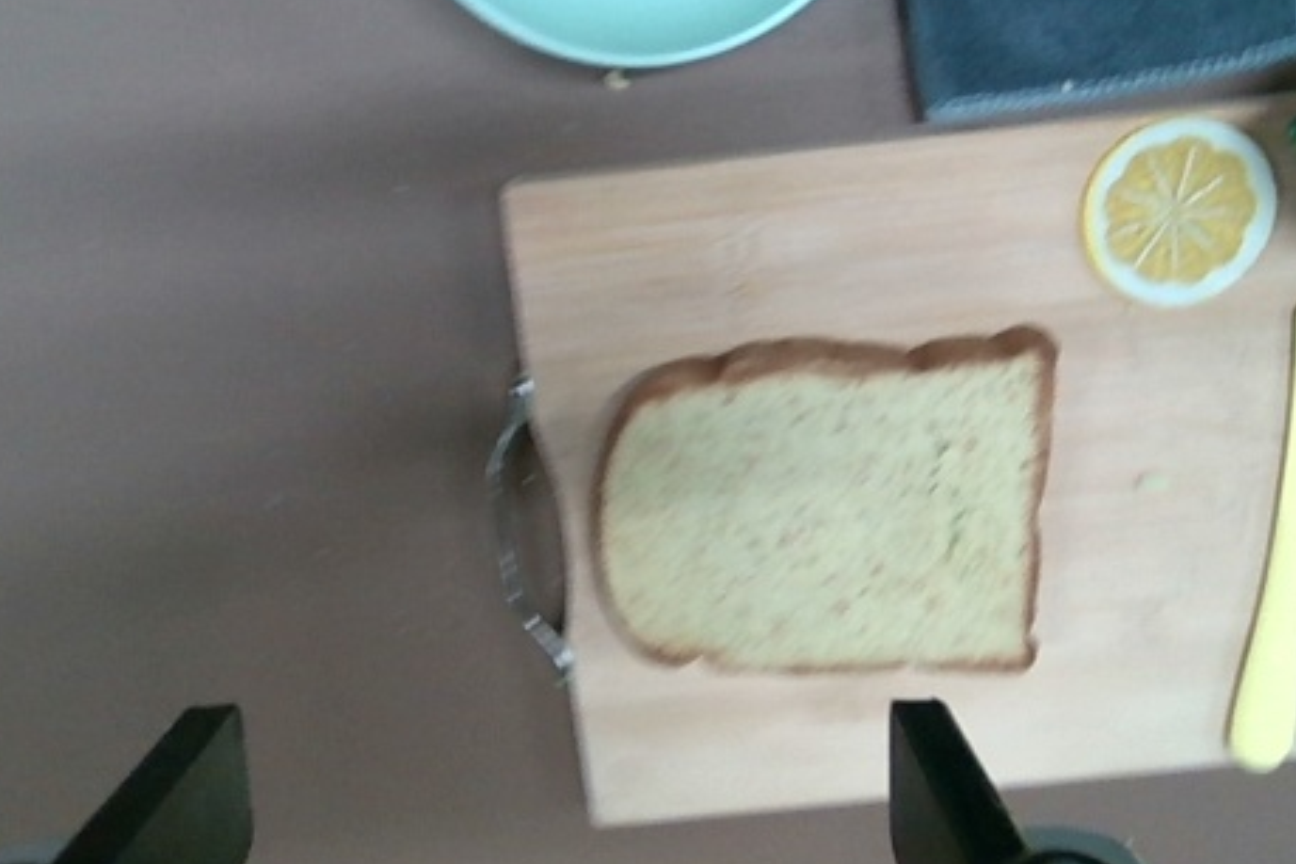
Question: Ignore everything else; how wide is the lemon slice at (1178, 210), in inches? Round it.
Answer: roughly 2 in

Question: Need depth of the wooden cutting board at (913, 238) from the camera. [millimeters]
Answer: Estimated at 337 mm.

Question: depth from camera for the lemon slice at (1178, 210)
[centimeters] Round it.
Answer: About 33 cm.

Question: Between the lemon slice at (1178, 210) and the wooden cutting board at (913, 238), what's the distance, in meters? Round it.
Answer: Straight line: 0.08 m.

